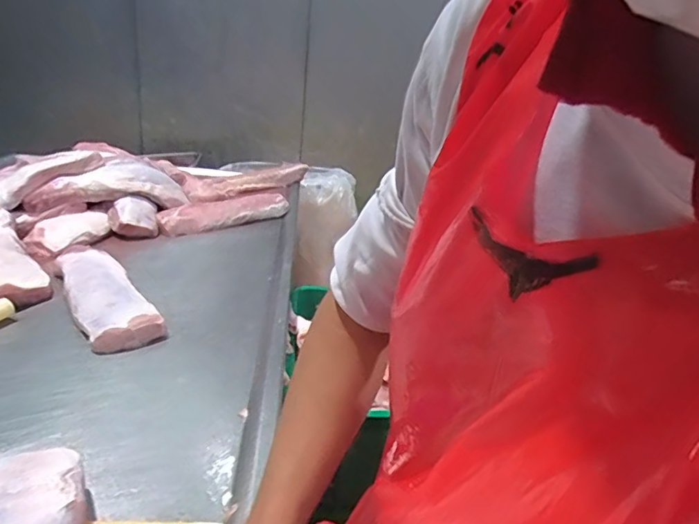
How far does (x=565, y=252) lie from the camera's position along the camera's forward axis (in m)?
0.191

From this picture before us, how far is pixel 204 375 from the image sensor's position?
34.76 inches

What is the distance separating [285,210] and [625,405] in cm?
167.7

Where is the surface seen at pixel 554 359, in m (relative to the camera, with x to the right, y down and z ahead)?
(0.079, 0.038, 0.201)

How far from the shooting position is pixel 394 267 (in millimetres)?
410

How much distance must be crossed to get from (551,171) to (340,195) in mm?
2280

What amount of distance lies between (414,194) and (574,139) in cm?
18.3

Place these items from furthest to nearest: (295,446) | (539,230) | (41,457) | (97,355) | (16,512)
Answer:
1. (97,355)
2. (41,457)
3. (16,512)
4. (295,446)
5. (539,230)

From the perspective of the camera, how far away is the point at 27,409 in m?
0.780

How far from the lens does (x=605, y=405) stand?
0.586ft

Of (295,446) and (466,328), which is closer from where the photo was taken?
(466,328)

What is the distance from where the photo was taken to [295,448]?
426 millimetres

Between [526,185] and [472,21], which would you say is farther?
[472,21]

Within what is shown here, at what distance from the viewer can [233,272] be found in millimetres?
1310

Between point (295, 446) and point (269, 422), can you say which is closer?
point (295, 446)

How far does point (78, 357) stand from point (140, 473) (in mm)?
332

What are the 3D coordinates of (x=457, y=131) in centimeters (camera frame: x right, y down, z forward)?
(5.7, -6.8, 27.1)

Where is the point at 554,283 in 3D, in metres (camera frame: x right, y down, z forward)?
(0.077, 0.008, 0.196)

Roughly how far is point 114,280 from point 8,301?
0.637 ft

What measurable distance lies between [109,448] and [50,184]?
3.326 ft

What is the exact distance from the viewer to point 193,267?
4.285 ft

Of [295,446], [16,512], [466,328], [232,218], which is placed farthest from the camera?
[232,218]

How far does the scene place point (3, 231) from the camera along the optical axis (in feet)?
4.176
